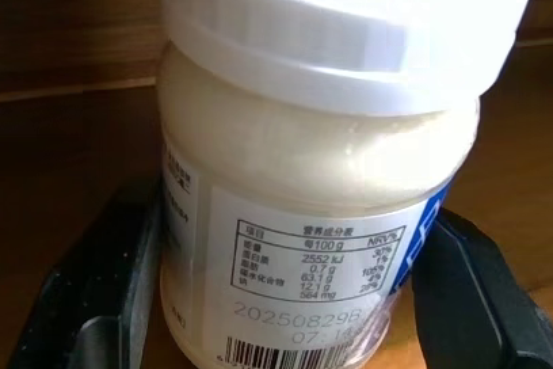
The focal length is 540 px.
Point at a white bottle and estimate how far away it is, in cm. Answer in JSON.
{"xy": [342, 25], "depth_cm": 5.9}
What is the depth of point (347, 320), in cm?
9.1
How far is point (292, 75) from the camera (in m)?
0.063
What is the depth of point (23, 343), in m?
0.065
